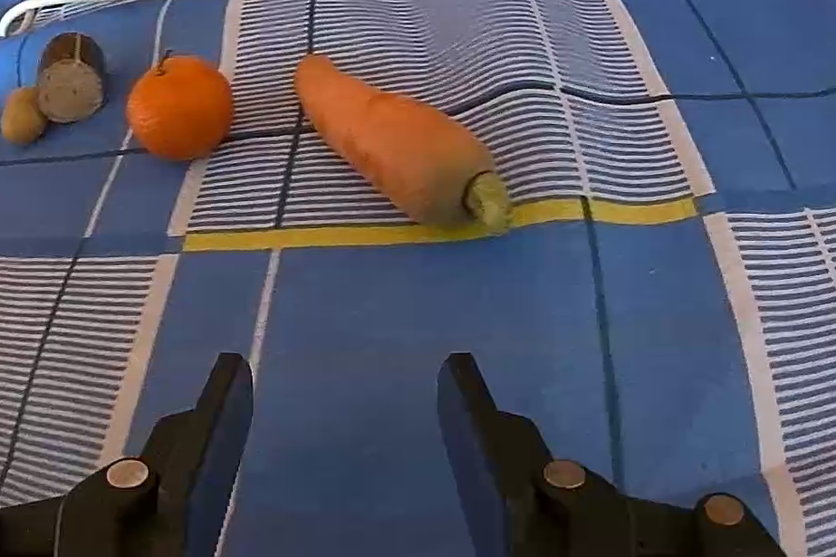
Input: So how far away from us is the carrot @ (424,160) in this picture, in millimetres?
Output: Around 145 mm.
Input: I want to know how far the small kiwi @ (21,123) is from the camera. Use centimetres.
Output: 23 cm or so.
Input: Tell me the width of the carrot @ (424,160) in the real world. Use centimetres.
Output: 3 cm or so.
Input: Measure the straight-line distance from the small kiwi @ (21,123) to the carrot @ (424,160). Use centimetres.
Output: That's roughly 19 cm.
